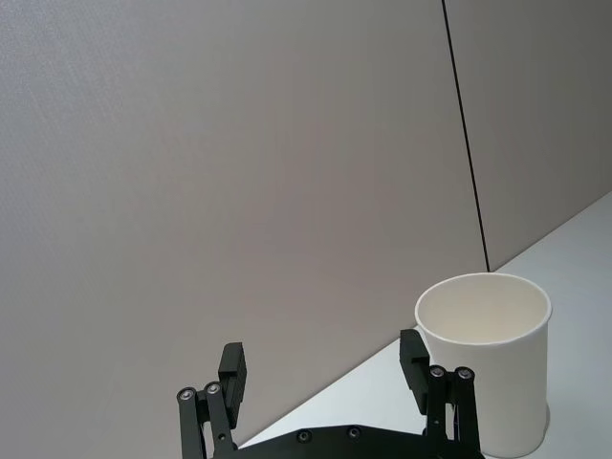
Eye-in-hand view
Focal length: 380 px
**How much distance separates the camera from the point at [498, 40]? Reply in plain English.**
The depth of the point at [498, 40] is 17.7 inches.

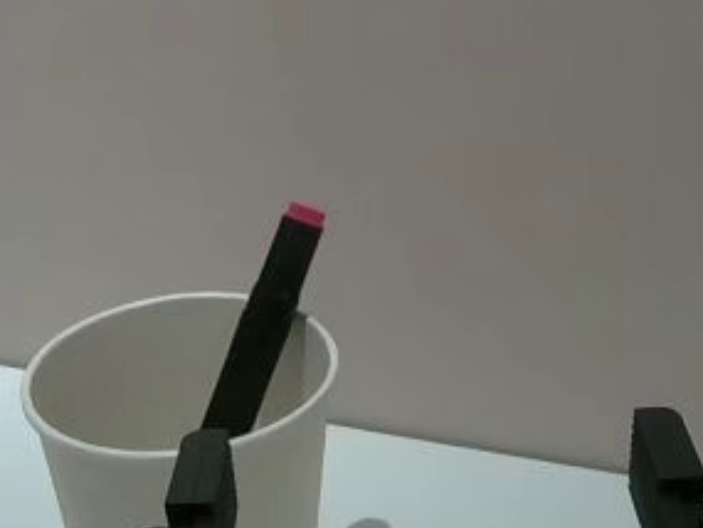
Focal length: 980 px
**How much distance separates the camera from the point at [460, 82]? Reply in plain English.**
The depth of the point at [460, 82] is 14.2 inches.

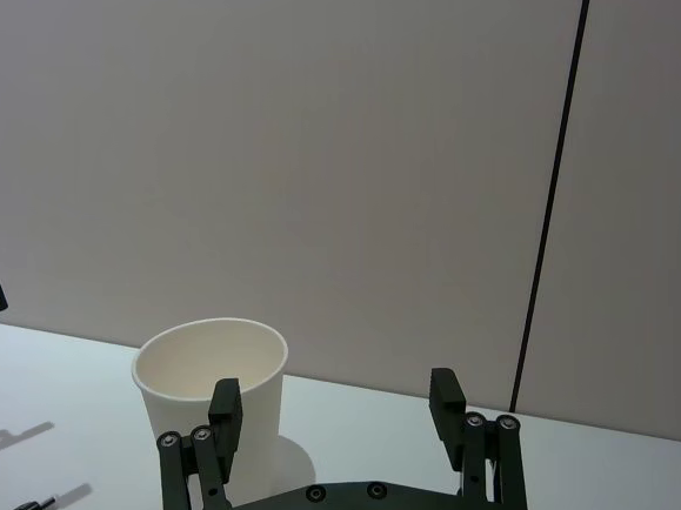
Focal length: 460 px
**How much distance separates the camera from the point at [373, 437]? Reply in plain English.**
The depth of the point at [373, 437] is 14.3 inches.

